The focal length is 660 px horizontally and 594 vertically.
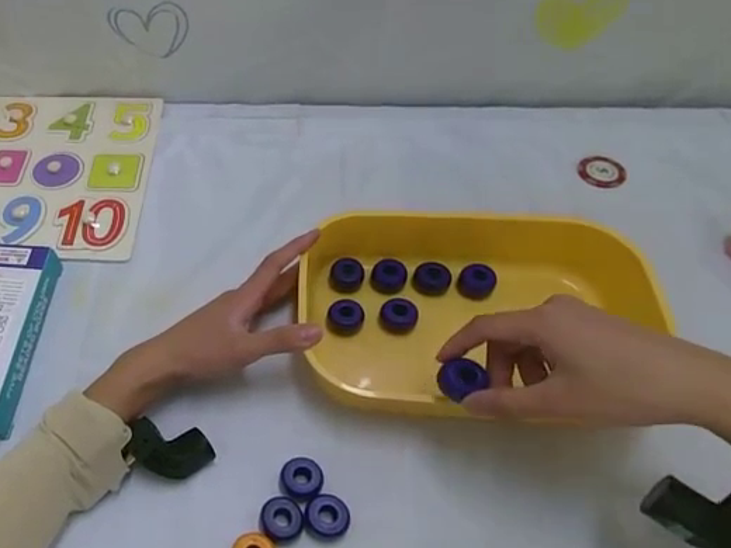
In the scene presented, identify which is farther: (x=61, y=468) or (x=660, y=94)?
(x=660, y=94)

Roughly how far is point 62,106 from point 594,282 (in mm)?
526

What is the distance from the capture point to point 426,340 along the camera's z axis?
54.0cm

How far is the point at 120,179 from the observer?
59.5cm

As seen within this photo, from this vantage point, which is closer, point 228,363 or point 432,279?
point 228,363

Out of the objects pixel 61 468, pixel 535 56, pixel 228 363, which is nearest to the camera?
pixel 61 468

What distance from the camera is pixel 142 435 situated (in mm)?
437

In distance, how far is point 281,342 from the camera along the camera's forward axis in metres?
0.454

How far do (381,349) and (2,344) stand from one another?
0.289 metres

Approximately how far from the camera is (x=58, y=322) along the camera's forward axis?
0.517 metres

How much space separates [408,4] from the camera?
1.973 ft

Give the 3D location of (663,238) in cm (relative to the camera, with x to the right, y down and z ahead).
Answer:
(24.0, -3.7, 62.4)

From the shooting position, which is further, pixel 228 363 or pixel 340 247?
pixel 340 247

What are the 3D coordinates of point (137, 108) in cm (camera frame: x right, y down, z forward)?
(-23.5, -19.2, 65.2)

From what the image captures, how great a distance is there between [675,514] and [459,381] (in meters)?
0.119

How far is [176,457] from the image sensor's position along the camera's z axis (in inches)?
17.59

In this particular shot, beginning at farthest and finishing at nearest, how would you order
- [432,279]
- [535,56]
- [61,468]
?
[535,56]
[432,279]
[61,468]

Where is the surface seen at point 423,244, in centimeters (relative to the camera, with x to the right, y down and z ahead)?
(4.5, -2.7, 56.1)

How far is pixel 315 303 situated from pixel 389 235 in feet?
0.277

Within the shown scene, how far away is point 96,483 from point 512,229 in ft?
1.179

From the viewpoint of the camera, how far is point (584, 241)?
0.531 m

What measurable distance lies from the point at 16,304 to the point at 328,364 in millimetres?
250

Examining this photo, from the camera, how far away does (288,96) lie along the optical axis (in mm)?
685
